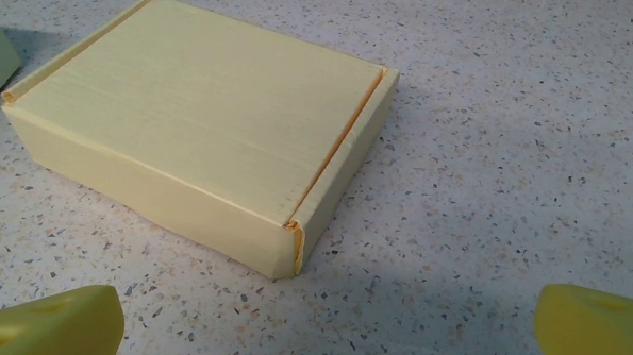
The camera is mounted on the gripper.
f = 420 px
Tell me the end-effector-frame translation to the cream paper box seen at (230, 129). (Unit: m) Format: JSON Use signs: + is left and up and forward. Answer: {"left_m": 0.040, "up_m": 0.003, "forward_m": 0.093}
